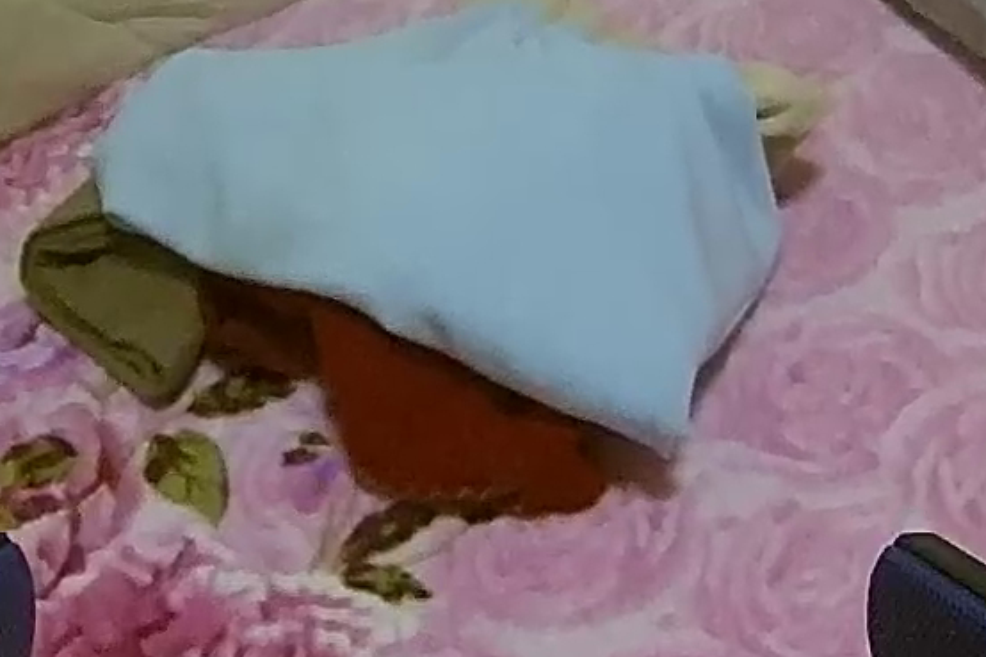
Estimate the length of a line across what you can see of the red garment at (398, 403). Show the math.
Actual size ≈ 8.3 cm
Opposite edges: (359, 483), (426, 347)
Size in the image = √((426 - 359)² + (483 - 347)²) = 152 px
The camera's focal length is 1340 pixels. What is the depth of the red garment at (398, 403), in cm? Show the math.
Depth = focal length × actual size / size in the image = 1340 × 8.3 / 152 = 73.2 cm
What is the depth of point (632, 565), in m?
0.643
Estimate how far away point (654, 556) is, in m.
0.644
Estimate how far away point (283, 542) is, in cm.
69.4
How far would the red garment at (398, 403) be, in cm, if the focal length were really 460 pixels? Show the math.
Depth = focal length × actual size / size in the image = 460 × 8.3 / 152 = 25.1 cm
